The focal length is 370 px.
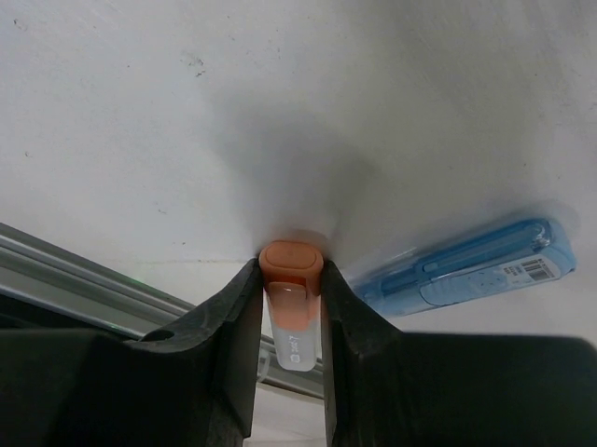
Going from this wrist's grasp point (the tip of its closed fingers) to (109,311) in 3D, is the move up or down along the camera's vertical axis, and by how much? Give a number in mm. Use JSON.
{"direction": "down", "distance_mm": 36}

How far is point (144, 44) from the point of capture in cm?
8.1

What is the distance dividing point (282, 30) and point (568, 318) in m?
0.173

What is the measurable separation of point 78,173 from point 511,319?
0.189 metres

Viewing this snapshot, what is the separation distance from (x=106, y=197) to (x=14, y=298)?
0.425 feet

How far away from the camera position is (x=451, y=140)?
0.094 metres

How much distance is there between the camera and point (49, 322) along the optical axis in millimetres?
210

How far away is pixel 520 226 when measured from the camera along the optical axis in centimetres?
11.3

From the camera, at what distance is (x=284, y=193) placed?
0.381 feet

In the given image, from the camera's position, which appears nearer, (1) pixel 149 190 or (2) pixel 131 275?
(1) pixel 149 190

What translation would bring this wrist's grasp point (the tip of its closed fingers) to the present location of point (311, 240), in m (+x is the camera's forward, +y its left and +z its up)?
(-0.014, -0.007, 0.012)

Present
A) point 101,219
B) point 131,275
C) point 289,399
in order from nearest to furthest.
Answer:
point 101,219
point 131,275
point 289,399

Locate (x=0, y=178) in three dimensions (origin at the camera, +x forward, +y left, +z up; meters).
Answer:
(0.123, 0.104, 0.014)

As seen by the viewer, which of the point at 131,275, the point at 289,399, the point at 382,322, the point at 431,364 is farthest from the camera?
the point at 289,399

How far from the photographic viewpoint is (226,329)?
79 mm

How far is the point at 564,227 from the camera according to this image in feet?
0.383

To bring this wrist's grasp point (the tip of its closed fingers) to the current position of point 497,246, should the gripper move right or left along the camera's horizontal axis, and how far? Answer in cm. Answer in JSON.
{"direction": "right", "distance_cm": 6.7}

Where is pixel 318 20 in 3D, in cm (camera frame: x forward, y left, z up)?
(7.4, -0.2, 4.1)

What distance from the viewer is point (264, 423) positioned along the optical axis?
0.387 m

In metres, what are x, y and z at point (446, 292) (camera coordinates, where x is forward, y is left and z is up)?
(0.131, -0.050, -0.026)

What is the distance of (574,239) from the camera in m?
0.121

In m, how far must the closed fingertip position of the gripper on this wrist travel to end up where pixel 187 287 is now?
0.058

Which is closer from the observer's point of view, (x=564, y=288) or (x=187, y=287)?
(x=564, y=288)

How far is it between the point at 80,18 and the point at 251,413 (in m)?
0.114

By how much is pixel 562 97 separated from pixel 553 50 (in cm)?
1.3

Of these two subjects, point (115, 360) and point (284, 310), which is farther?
point (284, 310)
